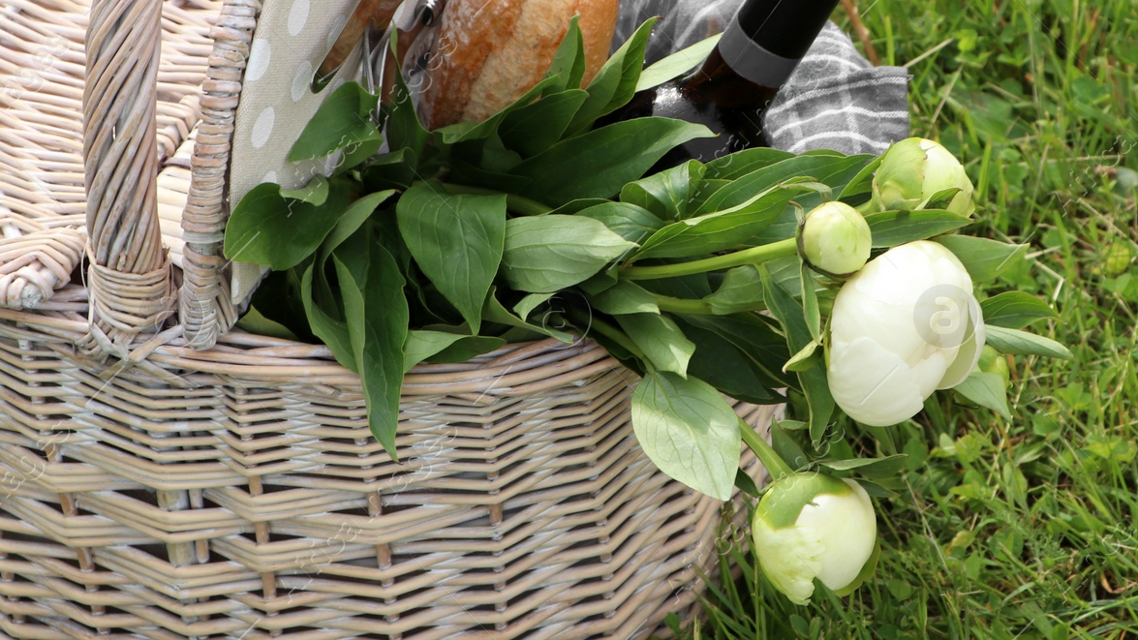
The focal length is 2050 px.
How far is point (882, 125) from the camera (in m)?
0.99
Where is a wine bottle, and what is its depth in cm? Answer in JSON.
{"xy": [760, 43], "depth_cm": 86.6}
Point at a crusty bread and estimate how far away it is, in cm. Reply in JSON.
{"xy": [517, 19], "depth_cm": 87.0}
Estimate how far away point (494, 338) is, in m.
0.81
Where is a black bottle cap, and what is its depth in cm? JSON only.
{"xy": [793, 1], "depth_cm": 84.7}
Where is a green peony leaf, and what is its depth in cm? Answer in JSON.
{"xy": [375, 329], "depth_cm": 79.9}
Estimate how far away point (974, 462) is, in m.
1.04
